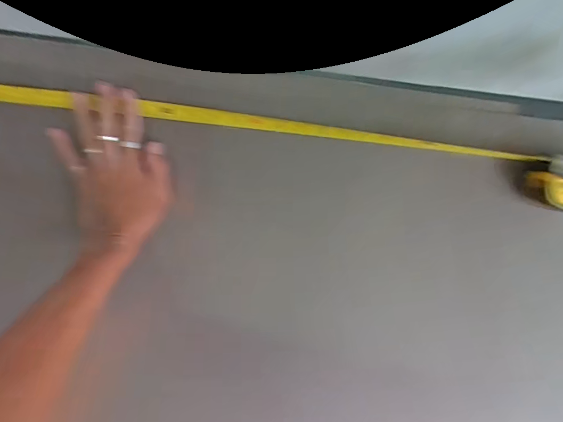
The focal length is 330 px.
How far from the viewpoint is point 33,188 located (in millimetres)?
414

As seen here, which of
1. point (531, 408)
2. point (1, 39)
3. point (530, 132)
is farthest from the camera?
point (531, 408)

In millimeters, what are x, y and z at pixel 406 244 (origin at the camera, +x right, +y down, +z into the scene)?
(200, 54, 571)

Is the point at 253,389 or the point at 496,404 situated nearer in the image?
the point at 253,389

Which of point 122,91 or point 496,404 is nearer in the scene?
point 122,91

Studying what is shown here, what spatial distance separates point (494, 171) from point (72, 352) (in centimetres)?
53.3

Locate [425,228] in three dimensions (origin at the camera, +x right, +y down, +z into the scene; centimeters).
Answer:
(21.9, 2.7, 54.4)

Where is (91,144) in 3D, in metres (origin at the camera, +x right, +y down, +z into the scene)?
(-0.208, -0.073, 0.341)

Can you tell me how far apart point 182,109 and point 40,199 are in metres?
0.247

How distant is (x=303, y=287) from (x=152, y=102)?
38.6cm

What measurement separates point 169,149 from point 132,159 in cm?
4.2

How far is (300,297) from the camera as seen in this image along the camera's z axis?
58.5 centimetres

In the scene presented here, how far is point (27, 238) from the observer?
0.409m

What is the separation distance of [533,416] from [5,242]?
988mm

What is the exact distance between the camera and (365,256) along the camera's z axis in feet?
1.924

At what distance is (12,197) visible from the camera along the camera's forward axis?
38.8 cm

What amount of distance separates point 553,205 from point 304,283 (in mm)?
347

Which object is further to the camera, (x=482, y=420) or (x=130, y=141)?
(x=482, y=420)

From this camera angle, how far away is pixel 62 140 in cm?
34.8

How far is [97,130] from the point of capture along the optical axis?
0.340 metres

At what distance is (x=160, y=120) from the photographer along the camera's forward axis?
1.198 feet

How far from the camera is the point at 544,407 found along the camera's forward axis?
736 millimetres

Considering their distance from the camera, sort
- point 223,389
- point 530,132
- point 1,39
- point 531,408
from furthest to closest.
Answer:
1. point 531,408
2. point 223,389
3. point 530,132
4. point 1,39
